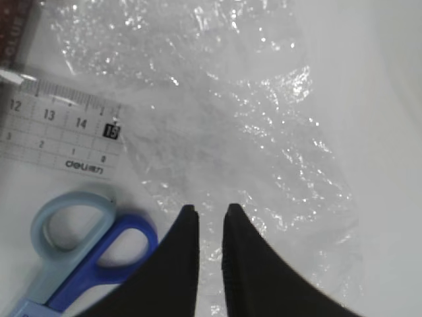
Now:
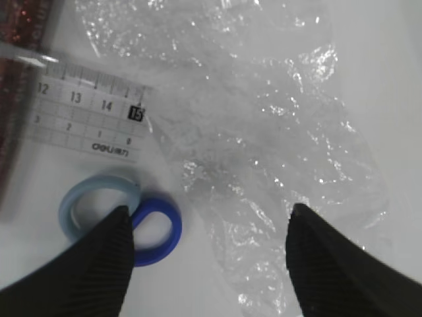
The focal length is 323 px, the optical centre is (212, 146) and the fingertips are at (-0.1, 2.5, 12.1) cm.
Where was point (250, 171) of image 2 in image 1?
[224, 189]
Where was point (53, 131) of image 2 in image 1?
[25, 148]
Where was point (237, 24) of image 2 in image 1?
[214, 45]
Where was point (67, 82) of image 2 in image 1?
[41, 99]
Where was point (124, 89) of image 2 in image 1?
[99, 107]
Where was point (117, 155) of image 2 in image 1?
[91, 172]
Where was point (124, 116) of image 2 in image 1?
[99, 134]
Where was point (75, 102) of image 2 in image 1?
[48, 120]
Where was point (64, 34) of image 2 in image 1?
[39, 50]
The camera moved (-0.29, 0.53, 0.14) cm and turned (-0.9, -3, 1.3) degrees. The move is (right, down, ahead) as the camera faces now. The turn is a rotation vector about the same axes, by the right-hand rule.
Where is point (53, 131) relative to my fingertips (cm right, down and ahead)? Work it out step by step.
In image 1: (25, 148)
Lens distortion: small
With the camera's turn undone = (25, 148) rotated by (0.9, 3, -1.3) degrees = (47, 147)
Disparity in y = 147 − 131 = 16 px
Pixels from centre = 147 − 146 = 1 px
Depth = (focal length × move down − pixels from centre × move ahead) ÷ disparity = (323 × 0.53 − 1 × 0.14) ÷ 16 = (171.19 − 0.14) ÷ 16 = 171.05 ÷ 16 = 10.7 cm
Right of the camera = (x − centre x) × depth ÷ focal length = (53 − 212) × 10.7 ÷ 323 = -5.3 cm
Down from the camera = (y − centre y) × depth ÷ focal length = (131 − 146) × 10.7 ÷ 323 = -0.5 cm
From the fingertips = (right, down, depth) − fingertips = (-5.3, -0.5, 10.7) − (-0.1, 2.5, 12.1) = (-5.2, -3.0, -1.4) cm
Between the fingers? no
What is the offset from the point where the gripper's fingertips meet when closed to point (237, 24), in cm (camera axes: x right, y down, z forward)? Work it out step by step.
In image 1: (214, 45)
Lens distortion: small
With the camera's turn undone = (214, 45) rotated by (0.9, 3, -1.3) degrees = (229, 39)
Disparity in y = 39 − 24 = 15 px
Pixels from centre = 39 − 146 = -107 px
Depth = (focal length × move down − pixels from centre × move ahead) ÷ disparity = (323 × 0.53 − (-107) × 0.14) ÷ 15 = (171.19 − (-14.98)) ÷ 15 = 186.17 ÷ 15 = 12.4 cm
Right of the camera = (x − centre x) × depth ÷ focal length = (237 − 212) × 12.4 ÷ 323 = 1.0 cm
Down from the camera = (y − centre y) × depth ÷ focal length = (24 − 146) × 12.4 ÷ 323 = -4.7 cm
From the fingertips = (right, down, depth) − fingertips = (1.0, -4.7, 12.4) − (-0.1, 2.5, 12.1) = (1.1, -7.2, 0.3) cm
Between the fingers? no
